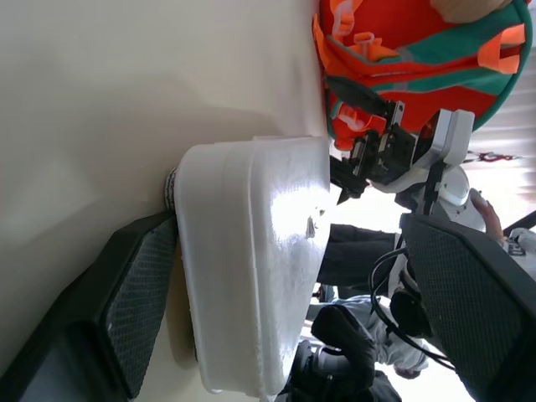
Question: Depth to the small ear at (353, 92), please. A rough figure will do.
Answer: 31cm

